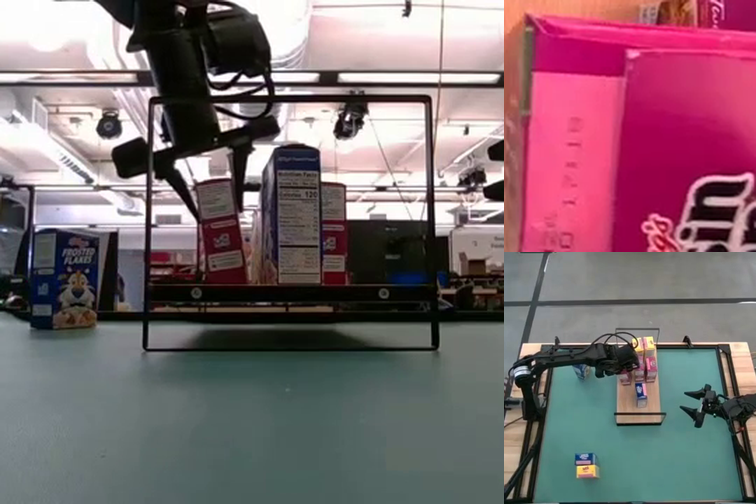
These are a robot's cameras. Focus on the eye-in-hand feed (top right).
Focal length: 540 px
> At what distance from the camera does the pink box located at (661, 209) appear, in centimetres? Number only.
7.9
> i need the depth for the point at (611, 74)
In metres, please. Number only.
0.073
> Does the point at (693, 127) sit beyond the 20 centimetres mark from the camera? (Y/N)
N
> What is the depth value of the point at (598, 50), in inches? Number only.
2.9
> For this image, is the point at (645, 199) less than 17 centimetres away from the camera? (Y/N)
Y
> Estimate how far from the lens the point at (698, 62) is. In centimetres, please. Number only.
7.6
